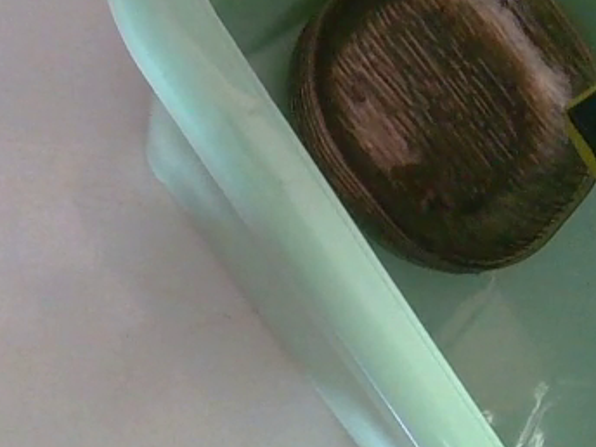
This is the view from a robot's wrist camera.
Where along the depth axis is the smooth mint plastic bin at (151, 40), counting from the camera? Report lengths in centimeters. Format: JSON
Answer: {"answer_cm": 11.4}
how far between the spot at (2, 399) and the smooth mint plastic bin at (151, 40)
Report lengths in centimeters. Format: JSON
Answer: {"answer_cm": 21.3}
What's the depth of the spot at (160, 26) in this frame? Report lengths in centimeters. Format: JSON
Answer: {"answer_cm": 11.3}
